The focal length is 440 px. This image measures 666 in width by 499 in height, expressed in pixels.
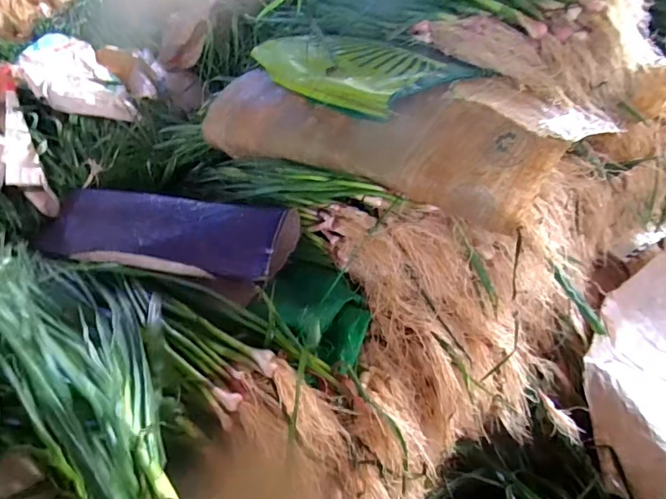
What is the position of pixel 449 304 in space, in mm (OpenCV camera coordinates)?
(148, 70, 555)

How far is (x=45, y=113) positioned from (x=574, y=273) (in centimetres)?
111.9

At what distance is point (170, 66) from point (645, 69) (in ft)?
3.542

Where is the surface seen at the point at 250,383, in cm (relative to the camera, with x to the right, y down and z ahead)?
(-8.7, 14.3, 46.4)

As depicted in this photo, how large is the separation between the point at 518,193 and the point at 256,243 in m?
0.322

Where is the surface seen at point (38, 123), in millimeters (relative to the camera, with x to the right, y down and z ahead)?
(-613, -262, 907)

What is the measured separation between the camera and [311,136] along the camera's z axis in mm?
617

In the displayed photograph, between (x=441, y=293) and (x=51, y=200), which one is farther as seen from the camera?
(x=51, y=200)

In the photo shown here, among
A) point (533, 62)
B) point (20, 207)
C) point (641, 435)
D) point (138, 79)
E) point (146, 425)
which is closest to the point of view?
point (146, 425)

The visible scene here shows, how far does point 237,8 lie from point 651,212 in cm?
96.1

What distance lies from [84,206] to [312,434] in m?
0.585

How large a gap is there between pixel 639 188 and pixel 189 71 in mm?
1065

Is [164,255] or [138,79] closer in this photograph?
[164,255]

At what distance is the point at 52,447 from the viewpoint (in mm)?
420

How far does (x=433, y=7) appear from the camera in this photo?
2.113ft

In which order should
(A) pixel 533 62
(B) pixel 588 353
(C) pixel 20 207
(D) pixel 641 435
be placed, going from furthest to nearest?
(C) pixel 20 207
(B) pixel 588 353
(D) pixel 641 435
(A) pixel 533 62

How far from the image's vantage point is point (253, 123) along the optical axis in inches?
27.16

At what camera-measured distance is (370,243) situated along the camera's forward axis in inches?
22.21

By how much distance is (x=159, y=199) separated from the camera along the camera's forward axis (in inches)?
27.13

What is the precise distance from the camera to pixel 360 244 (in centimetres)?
56.4

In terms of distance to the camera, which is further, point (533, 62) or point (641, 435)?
point (641, 435)

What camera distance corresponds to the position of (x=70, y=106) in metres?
0.916

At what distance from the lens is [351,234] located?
58.3 cm
